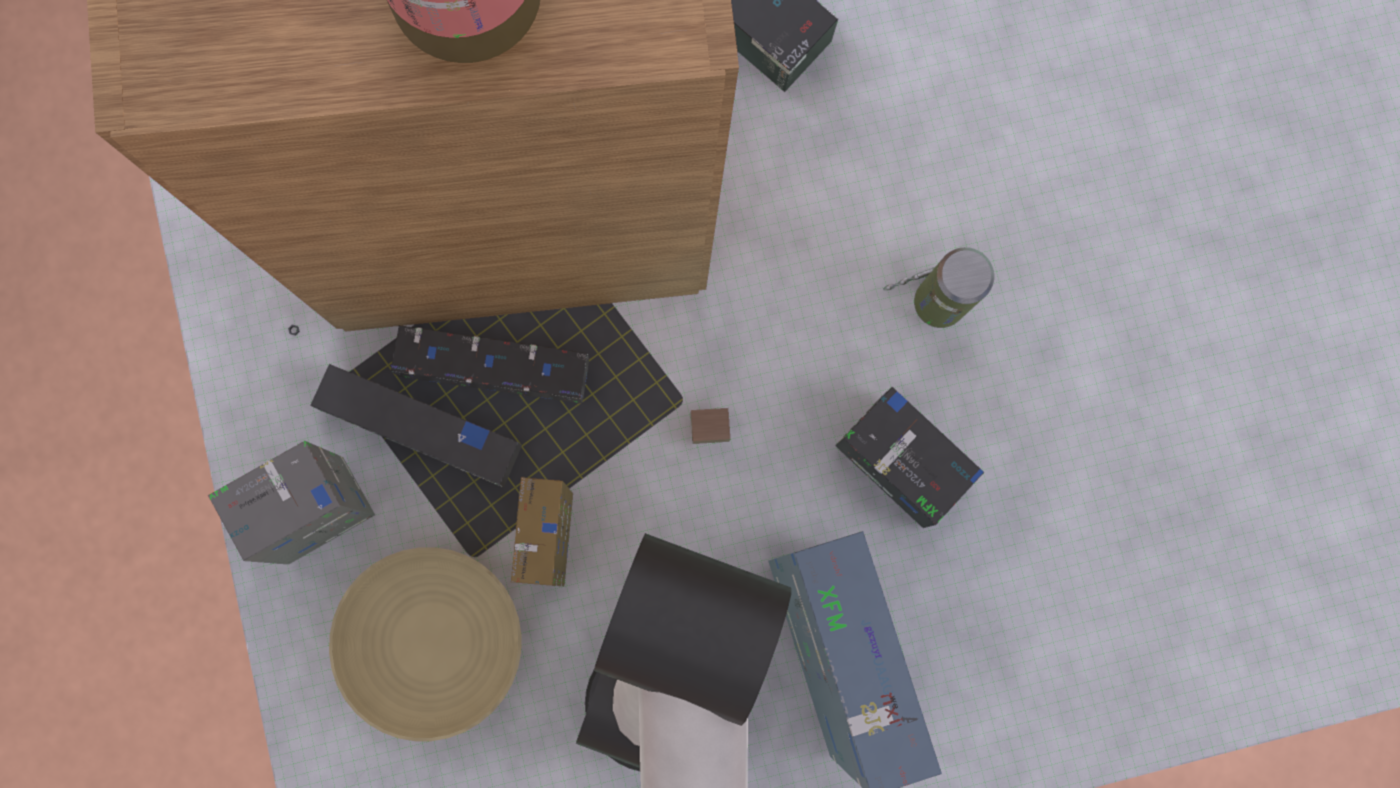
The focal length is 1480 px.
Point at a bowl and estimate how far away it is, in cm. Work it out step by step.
Pixel: (425, 644)
Opposite edges: (425, 547), (425, 740)
Size in pixels = 740 - 547 = 193 px
Physical size ≈ 18.0 cm
Depth = focal length * physical size / size in pixels = 1480 * 18.0 / 193 = 138.0 cm
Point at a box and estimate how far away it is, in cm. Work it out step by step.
Pixel: (909, 459)
Opposite edges: (863, 416), (956, 502)
Size in pixels = sqrt((956 - 863)^2 + (502 - 416)^2) = 127 px
Physical size ≈ 11.9 cm
Depth = focal length * physical size / size in pixels = 1480 * 11.9 / 127 = 138.7 cm
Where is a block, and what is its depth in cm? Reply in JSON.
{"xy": [710, 425], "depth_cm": 143.8}
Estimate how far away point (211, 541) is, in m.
2.347
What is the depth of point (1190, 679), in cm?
144.4
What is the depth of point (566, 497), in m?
1.359
